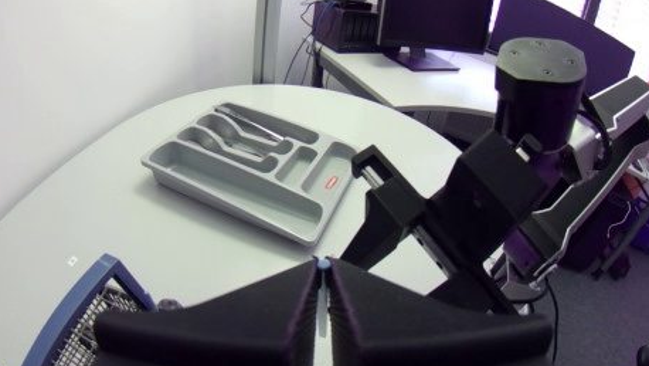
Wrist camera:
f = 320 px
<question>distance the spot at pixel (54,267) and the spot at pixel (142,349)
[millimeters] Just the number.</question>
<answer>551</answer>
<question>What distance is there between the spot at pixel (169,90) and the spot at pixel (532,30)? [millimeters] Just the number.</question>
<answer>1666</answer>
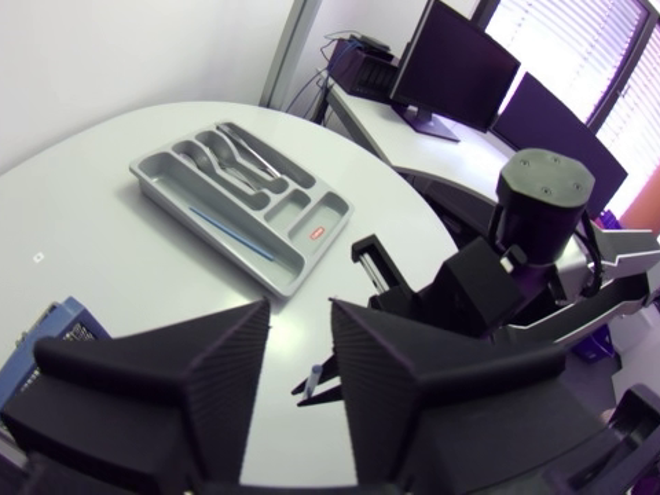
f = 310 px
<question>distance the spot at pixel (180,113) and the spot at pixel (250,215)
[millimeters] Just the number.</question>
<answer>433</answer>
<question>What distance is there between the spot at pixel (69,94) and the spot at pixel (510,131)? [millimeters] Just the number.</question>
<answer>1817</answer>
